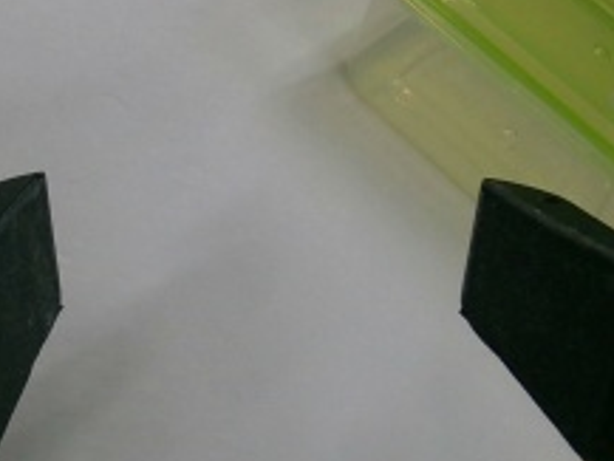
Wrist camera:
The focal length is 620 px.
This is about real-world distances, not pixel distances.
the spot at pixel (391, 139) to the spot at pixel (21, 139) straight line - 128 mm.
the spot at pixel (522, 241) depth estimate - 99 mm.
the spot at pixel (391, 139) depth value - 227 mm.
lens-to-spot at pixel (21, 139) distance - 155 mm.
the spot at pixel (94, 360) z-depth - 134 mm.
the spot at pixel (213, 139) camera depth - 187 mm.
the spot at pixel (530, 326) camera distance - 97 mm.
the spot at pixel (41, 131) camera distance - 159 mm.
